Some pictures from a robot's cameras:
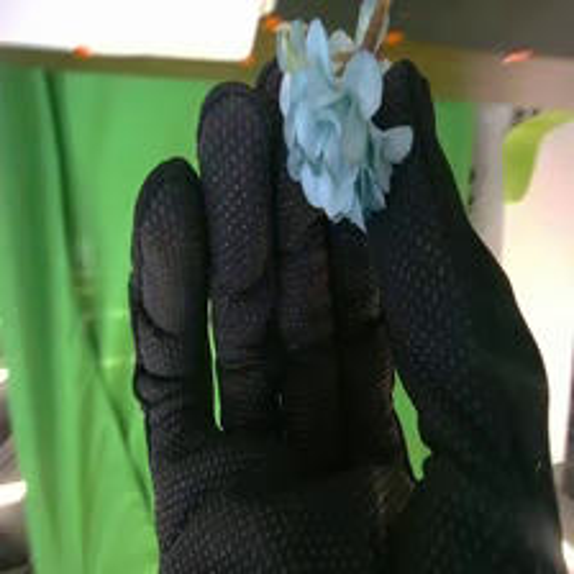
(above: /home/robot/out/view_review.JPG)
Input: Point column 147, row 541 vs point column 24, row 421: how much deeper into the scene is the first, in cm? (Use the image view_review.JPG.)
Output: 16.8
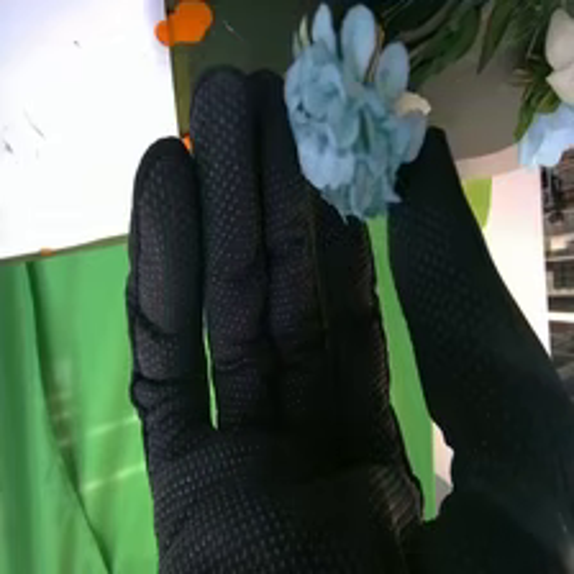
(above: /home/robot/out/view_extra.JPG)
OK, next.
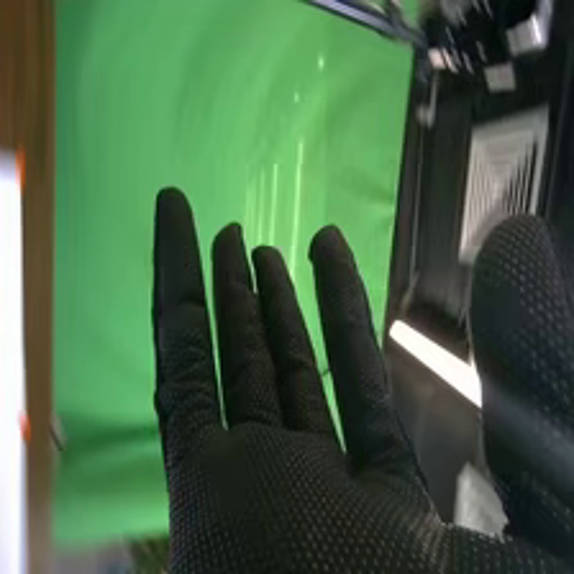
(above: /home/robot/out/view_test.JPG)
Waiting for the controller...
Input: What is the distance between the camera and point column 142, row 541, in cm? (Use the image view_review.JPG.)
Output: 124.5
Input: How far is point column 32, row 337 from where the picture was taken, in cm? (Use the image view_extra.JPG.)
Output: 107.8
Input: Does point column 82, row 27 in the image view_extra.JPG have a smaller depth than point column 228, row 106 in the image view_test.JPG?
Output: Yes
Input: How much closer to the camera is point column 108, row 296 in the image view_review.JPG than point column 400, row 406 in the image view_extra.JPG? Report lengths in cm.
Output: 30.5
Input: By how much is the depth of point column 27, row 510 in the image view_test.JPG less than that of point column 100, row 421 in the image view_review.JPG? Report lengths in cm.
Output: 83.5
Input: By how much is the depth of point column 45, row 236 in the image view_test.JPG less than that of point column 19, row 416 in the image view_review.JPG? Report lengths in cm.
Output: 74.2
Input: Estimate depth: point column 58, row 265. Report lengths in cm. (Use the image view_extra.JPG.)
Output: 110.8
